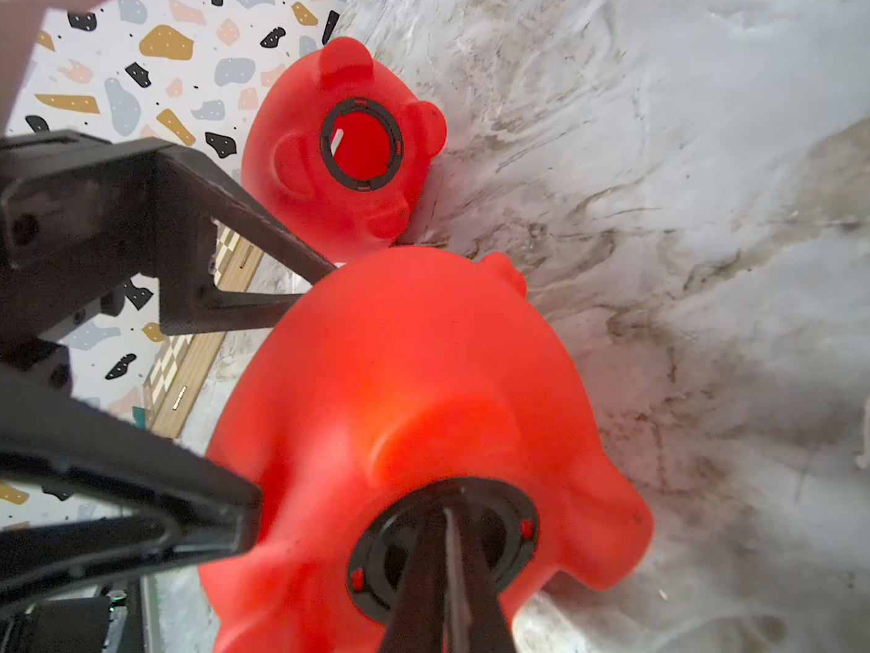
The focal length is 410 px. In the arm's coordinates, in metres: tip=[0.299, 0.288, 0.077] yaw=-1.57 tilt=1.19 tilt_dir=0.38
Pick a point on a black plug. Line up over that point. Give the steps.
Black plug: pixel (510, 538)
Spot straight below the gripper: (448, 527)
Gap right in the image ≈ 0.013 m
Gap up in the image ≈ -0.002 m
Image right, in the arm's axes = (cos(yaw), sin(yaw)) = (cos(-1.57), sin(-1.57)) = (0.001, -1.000)
Image up, in the arm's axes = (-sin(yaw), cos(yaw)) = (1.000, 0.001)
Move = gap right * image right + gap up * image up = 0.013 * (0.001, -1.000) + (-0.002) * (1.000, 0.001) = (-0.002, -0.013) m
Goal = tip + move = (0.299, 0.288) + (-0.002, -0.013) = (0.297, 0.275) m
Distance to move = sqrt((-0.002)^2 + (-0.013)^2) = 0.013 m
Lined up to begin with (within 0.02 m)? 0.013 < 0.02, so yes
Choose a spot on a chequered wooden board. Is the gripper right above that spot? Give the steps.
Chequered wooden board: pixel (195, 366)
Spot straight below the gripper: (448, 527)
Gap right in the image ≈ -0.404 m
Gap up in the image ≈ 0.164 m
Image right, in the arm's axes = (cos(yaw), sin(yaw)) = (cos(-1.57), sin(-1.57)) = (0.001, -1.000)
Image up, in the arm's axes = (-sin(yaw), cos(yaw)) = (1.000, 0.001)
Move = gap right * image right + gap up * image up = -0.404 * (0.001, -1.000) + 0.164 * (1.000, 0.001) = (0.164, 0.404) m
Goal = tip + move = (0.299, 0.288) + (0.164, 0.404) = (0.463, 0.692) m
Distance to move = sqrt(0.164^2 + 0.404^2) = 0.436 m
Lined up (within 0.02 m)? 0.436 >= 0.02, so no
